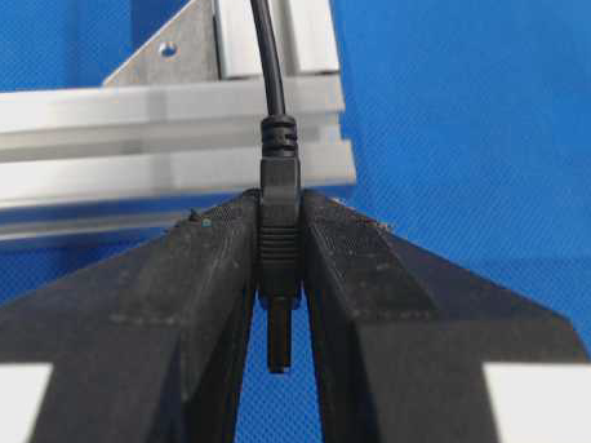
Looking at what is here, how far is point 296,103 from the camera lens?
0.613ft

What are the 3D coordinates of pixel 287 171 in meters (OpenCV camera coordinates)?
(-0.002, -0.009, 0.154)

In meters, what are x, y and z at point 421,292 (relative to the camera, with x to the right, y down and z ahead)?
(0.013, 0.007, 0.086)

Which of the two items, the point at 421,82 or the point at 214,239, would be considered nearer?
the point at 214,239

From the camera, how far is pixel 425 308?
8.0 cm

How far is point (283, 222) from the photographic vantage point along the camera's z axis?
0.487ft

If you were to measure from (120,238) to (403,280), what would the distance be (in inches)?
4.58

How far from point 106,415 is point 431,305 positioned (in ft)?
0.109

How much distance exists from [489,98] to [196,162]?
0.315ft

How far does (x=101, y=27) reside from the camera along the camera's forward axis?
0.735ft

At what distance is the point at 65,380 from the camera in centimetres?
6.7

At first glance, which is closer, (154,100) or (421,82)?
(154,100)

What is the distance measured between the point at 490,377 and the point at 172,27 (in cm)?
15.0

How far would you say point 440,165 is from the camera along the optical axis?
0.223 metres

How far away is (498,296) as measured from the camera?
8.4 cm

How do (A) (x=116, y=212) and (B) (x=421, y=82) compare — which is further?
(B) (x=421, y=82)

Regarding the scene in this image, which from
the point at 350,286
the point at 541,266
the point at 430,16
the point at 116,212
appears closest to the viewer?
the point at 350,286

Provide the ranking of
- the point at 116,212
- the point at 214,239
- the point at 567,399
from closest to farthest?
the point at 567,399 → the point at 214,239 → the point at 116,212

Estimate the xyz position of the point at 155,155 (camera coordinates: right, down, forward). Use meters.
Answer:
(-0.031, -0.014, 0.179)

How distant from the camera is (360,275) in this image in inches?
3.74

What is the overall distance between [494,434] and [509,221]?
16.3 centimetres

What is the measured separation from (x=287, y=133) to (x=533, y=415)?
0.102m

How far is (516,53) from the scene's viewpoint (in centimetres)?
24.1
